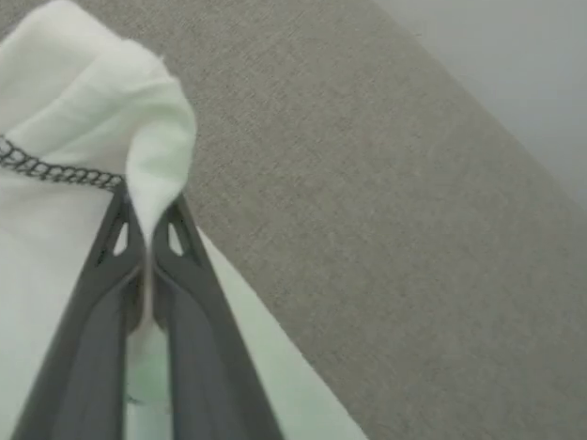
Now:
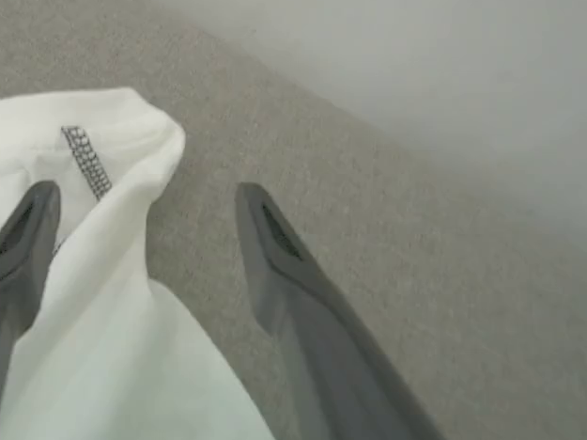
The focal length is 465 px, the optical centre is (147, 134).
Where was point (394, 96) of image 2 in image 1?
[539, 126]
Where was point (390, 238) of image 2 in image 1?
[538, 235]
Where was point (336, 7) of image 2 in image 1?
[515, 30]
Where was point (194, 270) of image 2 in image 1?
[392, 206]
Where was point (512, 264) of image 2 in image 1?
out of view
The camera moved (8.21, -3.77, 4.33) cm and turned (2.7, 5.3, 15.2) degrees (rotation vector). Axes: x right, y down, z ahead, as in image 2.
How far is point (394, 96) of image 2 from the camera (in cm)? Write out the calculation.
In image 1: (539, 126)
Lens distortion: too large to triangulate
Depth ≈ 34.9 cm
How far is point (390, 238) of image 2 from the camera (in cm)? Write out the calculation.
In image 1: (538, 235)
Lens distortion: too large to triangulate
Depth ≈ 22.1 cm
